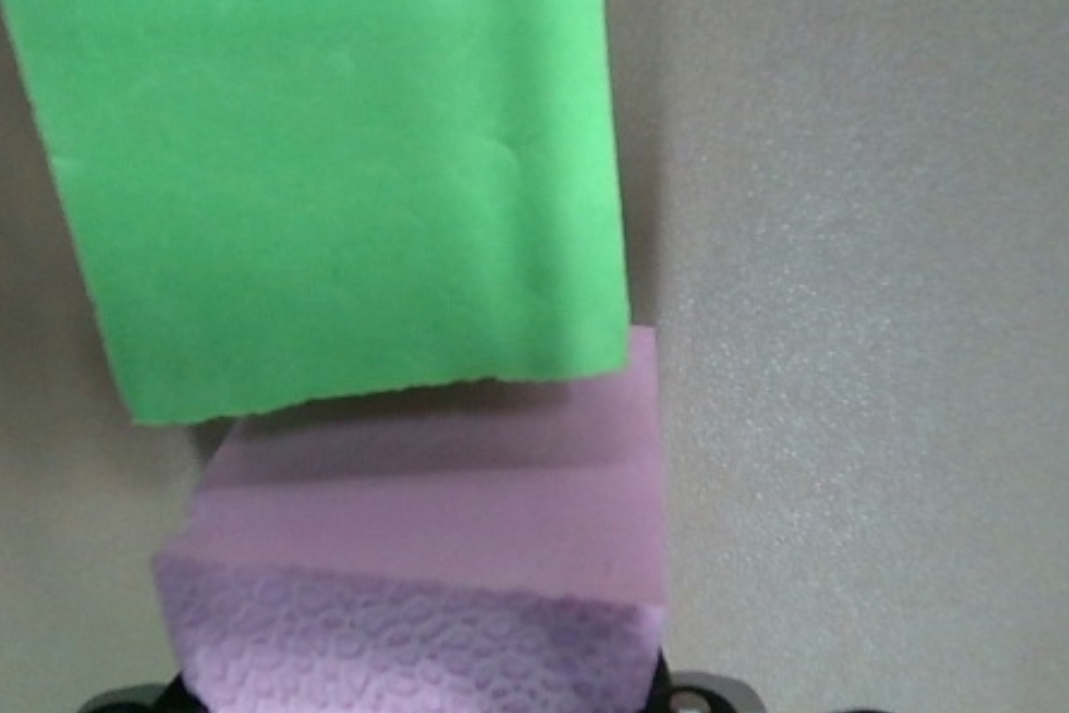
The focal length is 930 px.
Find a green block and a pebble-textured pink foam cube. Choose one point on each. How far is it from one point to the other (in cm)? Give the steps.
Green block: at (319, 72), depth ≈ 9.5 cm
Pebble-textured pink foam cube: at (410, 582), depth ≈ 10.7 cm
Offset across the image ≈ 5.7 cm
Depth offset = 10.7 − 9.5 = 1.2 cm
Distance = √(offset across the image² + depth offset²) = √(5.7² + 1.2²) = 5.8 cm
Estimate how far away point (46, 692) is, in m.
0.21
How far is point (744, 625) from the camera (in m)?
0.19
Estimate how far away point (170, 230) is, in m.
0.10
